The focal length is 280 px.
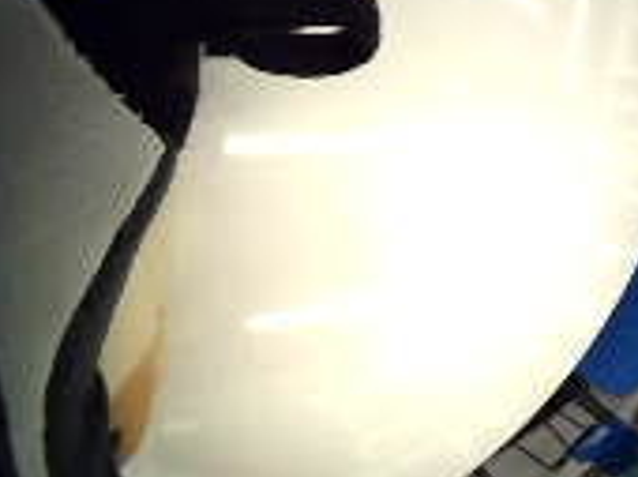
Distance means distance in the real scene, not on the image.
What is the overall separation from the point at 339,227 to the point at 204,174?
3.0cm

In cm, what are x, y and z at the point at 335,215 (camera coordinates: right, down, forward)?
(0.3, -0.5, 6.2)

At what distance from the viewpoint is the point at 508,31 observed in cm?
4.9

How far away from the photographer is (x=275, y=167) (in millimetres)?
55

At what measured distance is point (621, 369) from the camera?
0.331 meters

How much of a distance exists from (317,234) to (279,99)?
29 millimetres

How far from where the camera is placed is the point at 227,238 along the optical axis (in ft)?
0.195

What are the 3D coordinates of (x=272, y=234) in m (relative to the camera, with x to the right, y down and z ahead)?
(-0.010, -0.001, 0.061)

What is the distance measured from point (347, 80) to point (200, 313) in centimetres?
5.8

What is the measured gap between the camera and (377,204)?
6.4 centimetres

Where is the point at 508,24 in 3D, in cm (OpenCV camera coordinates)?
(4.3, -5.6, 4.8)

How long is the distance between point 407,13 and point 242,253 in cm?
6.0

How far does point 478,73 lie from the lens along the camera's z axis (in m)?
0.054

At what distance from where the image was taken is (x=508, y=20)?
48mm

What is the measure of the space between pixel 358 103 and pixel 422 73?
16 mm

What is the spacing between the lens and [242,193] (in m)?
0.056

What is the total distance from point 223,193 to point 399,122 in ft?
0.127

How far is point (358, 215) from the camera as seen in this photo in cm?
6.4
